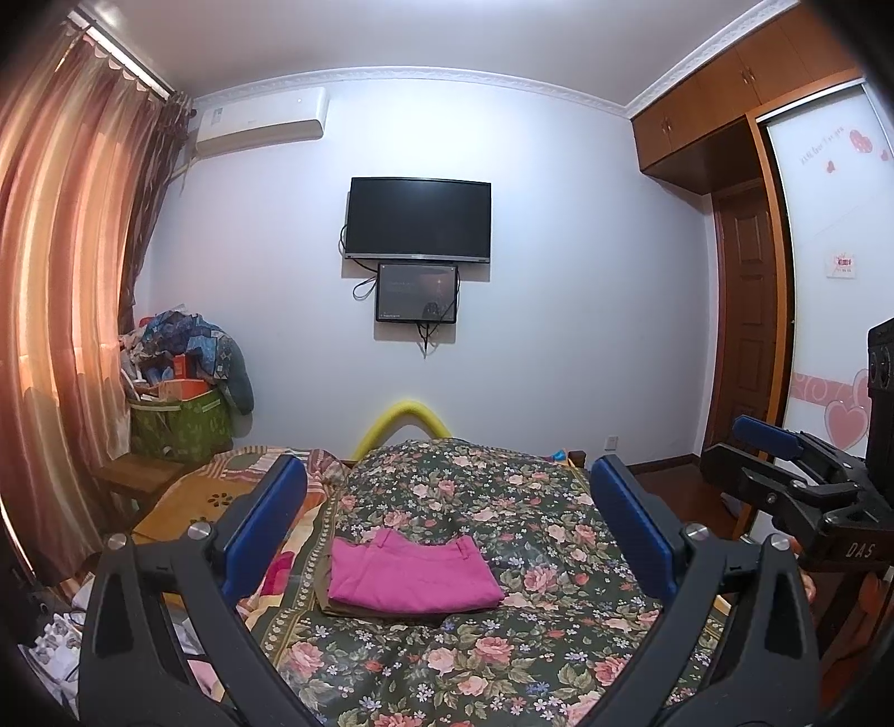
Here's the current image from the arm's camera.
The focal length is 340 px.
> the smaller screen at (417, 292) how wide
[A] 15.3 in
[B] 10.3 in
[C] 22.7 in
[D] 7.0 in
[A] 15.3 in
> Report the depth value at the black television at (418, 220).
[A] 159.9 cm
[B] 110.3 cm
[A] 159.9 cm
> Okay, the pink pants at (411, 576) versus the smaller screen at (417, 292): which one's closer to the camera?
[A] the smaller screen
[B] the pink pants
[B] the pink pants
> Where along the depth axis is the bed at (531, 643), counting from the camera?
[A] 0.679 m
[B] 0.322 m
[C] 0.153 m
[B] 0.322 m
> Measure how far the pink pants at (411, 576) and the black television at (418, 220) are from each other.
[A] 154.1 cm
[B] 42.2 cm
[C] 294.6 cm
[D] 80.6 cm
[A] 154.1 cm
